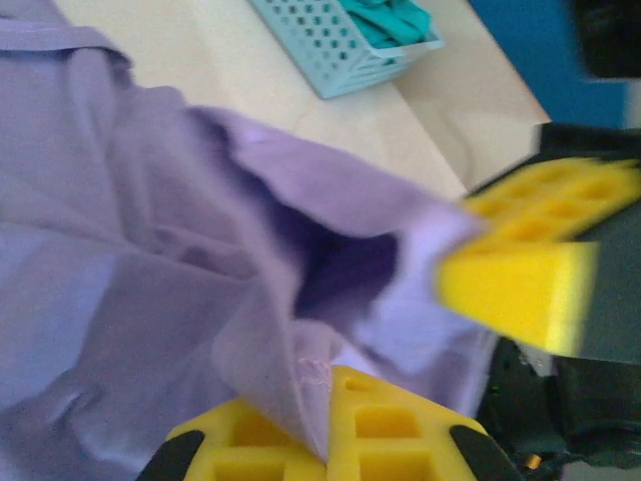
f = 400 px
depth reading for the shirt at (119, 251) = 7.3 in.
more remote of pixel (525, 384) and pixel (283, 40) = Pixel (283, 40).
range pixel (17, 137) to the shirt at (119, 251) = 3.3 in.
